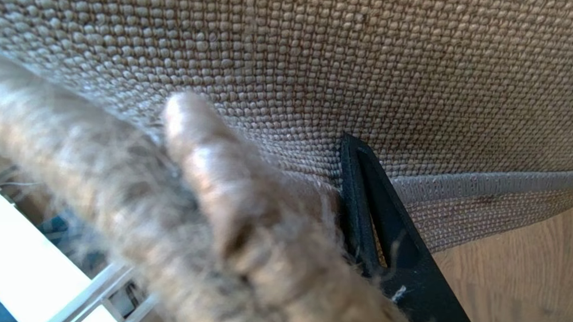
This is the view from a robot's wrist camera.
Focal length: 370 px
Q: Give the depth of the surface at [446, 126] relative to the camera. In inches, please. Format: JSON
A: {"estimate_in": 5.2}
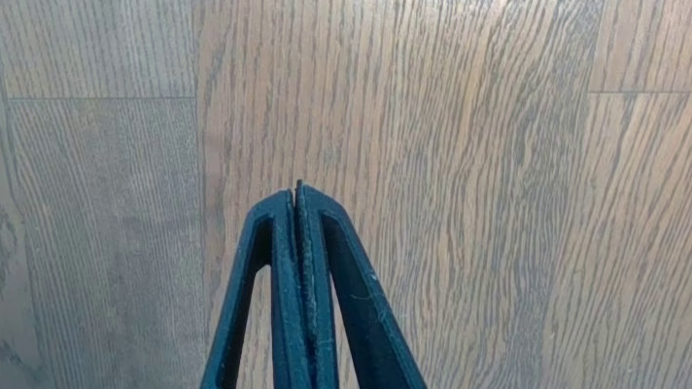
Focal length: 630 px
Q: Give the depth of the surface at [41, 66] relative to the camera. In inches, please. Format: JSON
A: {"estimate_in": 14.9}
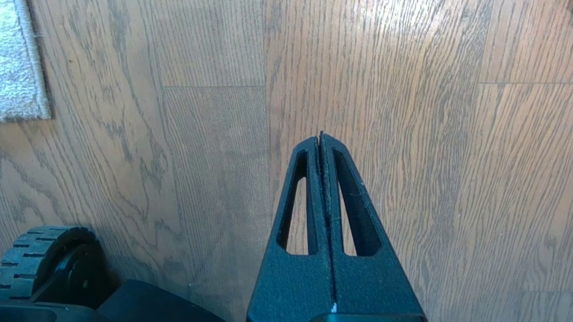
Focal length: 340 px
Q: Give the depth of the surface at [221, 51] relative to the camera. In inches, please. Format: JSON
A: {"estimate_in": 15.5}
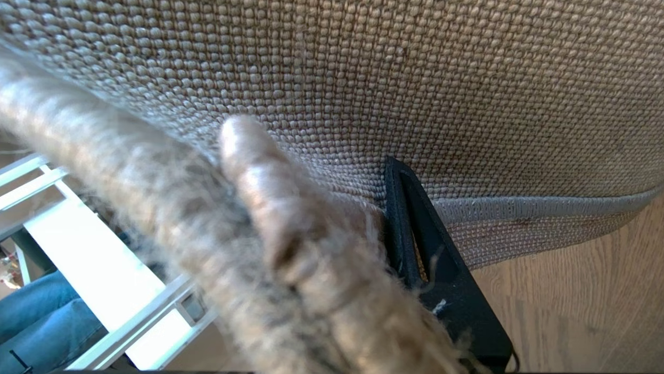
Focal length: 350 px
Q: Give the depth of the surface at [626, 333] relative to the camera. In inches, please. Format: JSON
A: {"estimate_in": 17.0}
